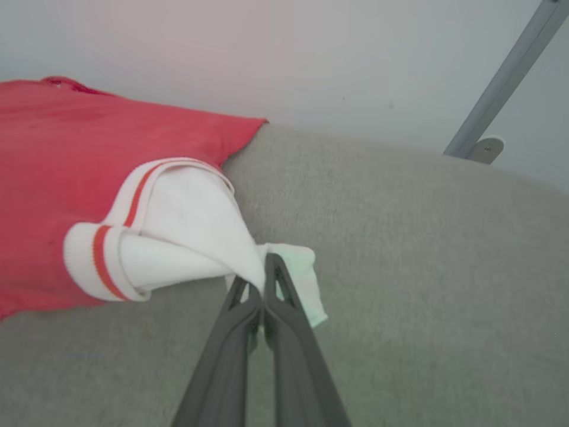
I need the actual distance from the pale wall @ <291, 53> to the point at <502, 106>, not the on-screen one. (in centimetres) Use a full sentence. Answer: A string stretched from the pale wall @ <291, 53> to the point at <502, 106> would measure 32.3 cm.
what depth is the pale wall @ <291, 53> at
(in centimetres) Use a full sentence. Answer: The pale wall @ <291, 53> sits 36.5 cm from the camera.
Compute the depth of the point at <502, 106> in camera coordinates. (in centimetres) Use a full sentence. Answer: Measured from the camera, the point at <502, 106> is 44.8 cm away.
